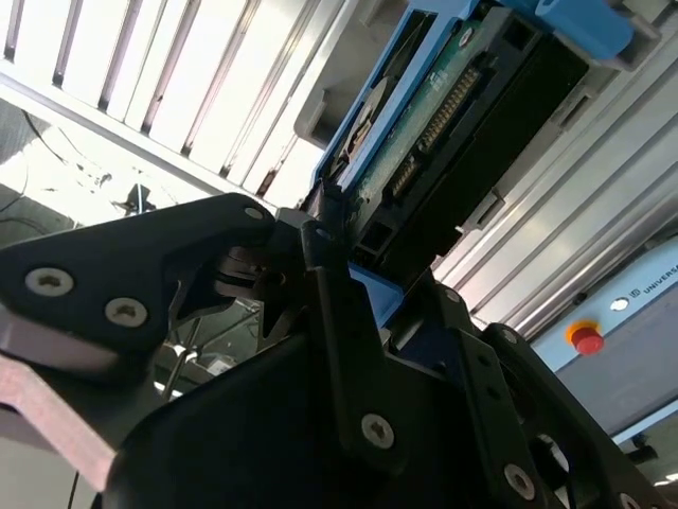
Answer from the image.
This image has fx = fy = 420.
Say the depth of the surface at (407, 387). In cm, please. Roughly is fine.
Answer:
9 centimetres
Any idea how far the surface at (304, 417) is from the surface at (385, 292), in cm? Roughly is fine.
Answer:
6 centimetres
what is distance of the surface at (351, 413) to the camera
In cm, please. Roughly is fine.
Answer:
7 centimetres
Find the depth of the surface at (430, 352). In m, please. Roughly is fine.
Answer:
0.11 metres
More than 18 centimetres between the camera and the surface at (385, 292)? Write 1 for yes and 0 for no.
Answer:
0
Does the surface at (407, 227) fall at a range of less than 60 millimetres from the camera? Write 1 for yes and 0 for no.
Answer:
0
